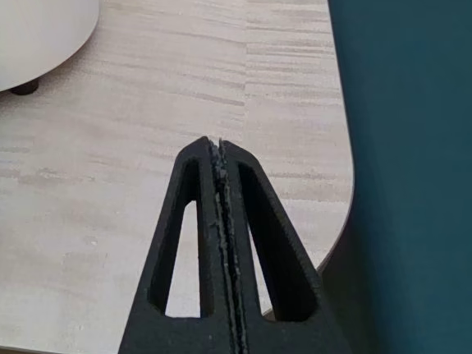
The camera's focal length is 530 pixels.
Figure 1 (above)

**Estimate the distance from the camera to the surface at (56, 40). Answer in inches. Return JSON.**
{"result_in": 13.1}

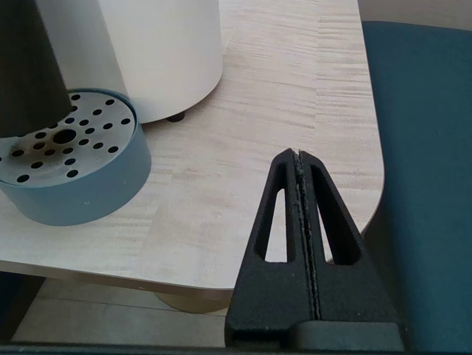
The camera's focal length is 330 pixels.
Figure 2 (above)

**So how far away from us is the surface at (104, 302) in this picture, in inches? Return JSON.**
{"result_in": 41.5}

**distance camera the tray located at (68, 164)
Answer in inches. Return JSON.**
{"result_in": 10.4}

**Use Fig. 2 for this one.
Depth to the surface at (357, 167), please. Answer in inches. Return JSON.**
{"result_in": 11.9}

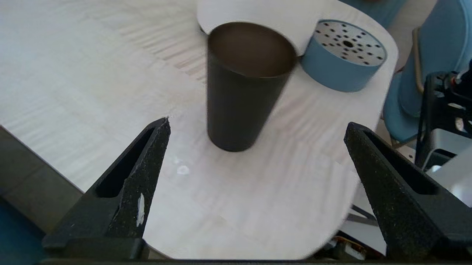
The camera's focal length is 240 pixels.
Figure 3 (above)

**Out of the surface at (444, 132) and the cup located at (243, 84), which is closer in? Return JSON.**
{"result": "cup located at (243, 84)"}

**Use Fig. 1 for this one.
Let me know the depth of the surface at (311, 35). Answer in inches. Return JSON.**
{"result_in": 16.3}

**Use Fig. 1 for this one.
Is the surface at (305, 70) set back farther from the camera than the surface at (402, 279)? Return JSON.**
{"result": false}

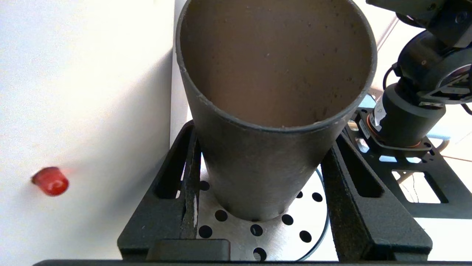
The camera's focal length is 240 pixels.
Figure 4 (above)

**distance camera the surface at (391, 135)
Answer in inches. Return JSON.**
{"result_in": 14.4}

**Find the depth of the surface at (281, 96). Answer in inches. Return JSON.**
{"result_in": 5.3}

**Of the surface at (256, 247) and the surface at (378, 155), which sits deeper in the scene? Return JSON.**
{"result": "surface at (378, 155)"}

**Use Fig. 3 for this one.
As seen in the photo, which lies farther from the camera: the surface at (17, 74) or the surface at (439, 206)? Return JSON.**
{"result": "surface at (17, 74)"}

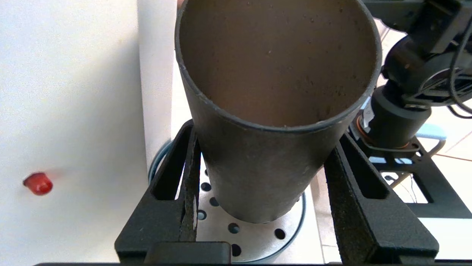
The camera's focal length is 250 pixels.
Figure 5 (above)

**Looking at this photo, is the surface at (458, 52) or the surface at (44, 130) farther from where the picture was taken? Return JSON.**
{"result": "surface at (458, 52)"}

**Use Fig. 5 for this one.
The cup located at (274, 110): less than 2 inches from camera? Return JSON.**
{"result": false}

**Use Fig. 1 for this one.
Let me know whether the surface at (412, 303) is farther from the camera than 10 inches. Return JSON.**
{"result": true}

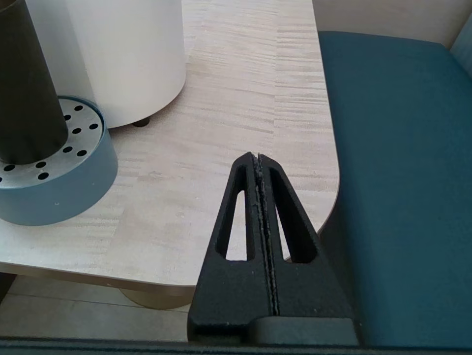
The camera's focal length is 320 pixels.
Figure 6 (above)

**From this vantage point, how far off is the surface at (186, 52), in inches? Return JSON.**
{"result_in": 18.3}

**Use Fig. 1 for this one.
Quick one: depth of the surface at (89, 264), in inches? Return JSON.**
{"result_in": 10.2}

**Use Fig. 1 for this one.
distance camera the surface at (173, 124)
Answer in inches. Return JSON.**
{"result_in": 13.2}

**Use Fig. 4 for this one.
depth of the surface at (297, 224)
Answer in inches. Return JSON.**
{"result_in": 6.2}

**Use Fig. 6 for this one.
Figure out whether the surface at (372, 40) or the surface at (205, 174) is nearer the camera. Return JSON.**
{"result": "surface at (205, 174)"}

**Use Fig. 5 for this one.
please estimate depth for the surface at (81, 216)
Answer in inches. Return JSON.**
{"result_in": 4.0}

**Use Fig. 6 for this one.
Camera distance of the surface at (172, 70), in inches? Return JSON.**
{"result_in": 13.7}

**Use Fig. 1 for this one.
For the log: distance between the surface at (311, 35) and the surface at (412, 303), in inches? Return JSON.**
{"result_in": 12.8}

